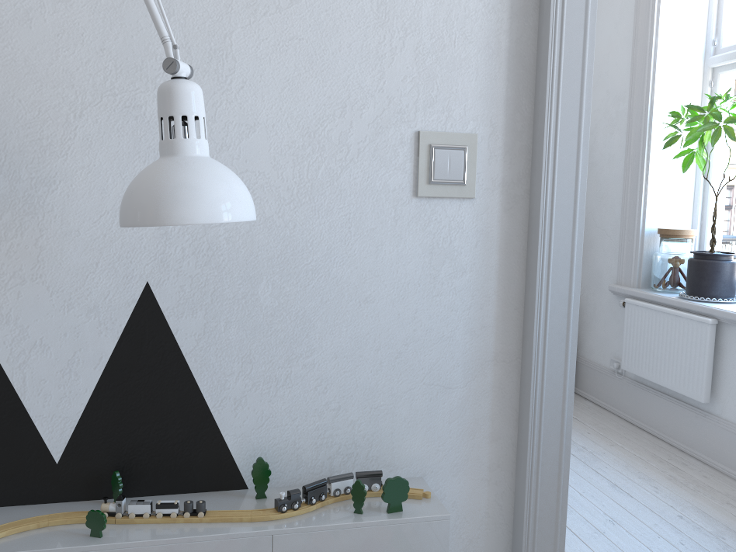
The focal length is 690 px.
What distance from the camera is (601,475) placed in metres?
3.06

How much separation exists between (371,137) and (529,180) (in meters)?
0.34

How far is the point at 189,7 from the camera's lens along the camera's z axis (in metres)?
1.23

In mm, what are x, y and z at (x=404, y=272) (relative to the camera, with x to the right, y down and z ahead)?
(72, -8, 1380)

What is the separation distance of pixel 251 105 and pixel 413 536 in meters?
0.85

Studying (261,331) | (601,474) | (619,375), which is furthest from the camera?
(619,375)

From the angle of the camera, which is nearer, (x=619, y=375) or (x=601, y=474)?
(x=601, y=474)

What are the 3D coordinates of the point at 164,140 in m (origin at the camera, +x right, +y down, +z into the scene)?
(-0.30, -0.20, 1.01)

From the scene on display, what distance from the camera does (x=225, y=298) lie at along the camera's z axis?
131cm

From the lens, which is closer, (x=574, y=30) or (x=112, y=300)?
(x=112, y=300)

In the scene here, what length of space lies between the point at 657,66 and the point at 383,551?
3271 millimetres

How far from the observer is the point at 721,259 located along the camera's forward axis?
3.29 metres

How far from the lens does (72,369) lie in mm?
1259

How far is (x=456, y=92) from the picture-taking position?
1361 mm

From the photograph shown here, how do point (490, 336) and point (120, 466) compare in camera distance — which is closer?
point (120, 466)

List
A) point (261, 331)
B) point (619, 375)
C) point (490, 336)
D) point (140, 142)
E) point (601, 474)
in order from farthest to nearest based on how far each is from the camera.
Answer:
point (619, 375)
point (601, 474)
point (490, 336)
point (261, 331)
point (140, 142)

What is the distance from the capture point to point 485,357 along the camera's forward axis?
144 centimetres

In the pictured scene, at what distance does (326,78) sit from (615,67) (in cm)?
321

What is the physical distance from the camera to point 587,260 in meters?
4.30

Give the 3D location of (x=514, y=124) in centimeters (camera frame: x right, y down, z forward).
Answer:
(30, -31, 140)

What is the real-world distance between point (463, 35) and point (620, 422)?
3030mm

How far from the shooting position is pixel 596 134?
4194 mm

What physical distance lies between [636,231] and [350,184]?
2887 millimetres
